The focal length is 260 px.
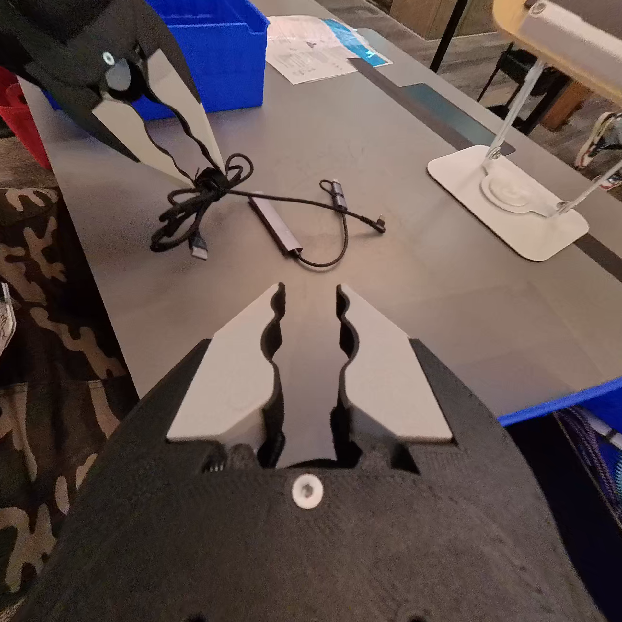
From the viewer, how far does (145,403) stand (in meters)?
0.070

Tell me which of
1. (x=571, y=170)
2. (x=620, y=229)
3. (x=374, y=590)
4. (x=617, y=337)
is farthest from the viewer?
(x=571, y=170)

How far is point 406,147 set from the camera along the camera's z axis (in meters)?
0.444

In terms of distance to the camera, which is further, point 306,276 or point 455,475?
point 306,276

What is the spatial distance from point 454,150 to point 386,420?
0.551 metres

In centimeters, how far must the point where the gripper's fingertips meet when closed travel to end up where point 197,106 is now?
20.3

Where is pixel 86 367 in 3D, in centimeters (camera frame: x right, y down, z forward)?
(-22.5, 5.7, 26.2)

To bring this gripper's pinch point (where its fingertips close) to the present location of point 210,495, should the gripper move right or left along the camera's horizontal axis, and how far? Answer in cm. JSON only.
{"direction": "left", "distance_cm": 1.9}

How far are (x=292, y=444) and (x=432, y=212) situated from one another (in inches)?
13.99

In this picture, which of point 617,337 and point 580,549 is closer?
point 580,549

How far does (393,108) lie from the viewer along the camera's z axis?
49.9 centimetres

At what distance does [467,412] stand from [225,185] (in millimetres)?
299

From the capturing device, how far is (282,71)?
50.6cm

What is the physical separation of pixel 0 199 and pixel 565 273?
72.5 cm

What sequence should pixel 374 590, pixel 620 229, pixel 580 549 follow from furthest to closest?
pixel 620 229, pixel 580 549, pixel 374 590

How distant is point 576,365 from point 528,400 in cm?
8.5

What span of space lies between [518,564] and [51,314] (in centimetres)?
39.4

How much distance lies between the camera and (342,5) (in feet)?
8.891

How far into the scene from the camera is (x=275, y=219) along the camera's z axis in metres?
0.320

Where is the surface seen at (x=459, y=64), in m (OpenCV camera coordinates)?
(1.368, -2.261, 2.398)

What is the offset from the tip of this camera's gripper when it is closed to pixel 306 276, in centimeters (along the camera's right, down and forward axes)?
(-0.5, -2.5, 14.6)

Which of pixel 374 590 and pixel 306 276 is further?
pixel 306 276

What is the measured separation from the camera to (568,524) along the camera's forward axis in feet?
0.662

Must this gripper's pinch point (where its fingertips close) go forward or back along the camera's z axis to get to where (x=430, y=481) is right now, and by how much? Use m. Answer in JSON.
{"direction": "back", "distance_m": 0.098}

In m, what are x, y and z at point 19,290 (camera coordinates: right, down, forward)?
(-0.305, -0.021, 0.273)

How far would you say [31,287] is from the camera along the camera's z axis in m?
0.284

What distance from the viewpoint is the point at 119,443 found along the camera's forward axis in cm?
6.1
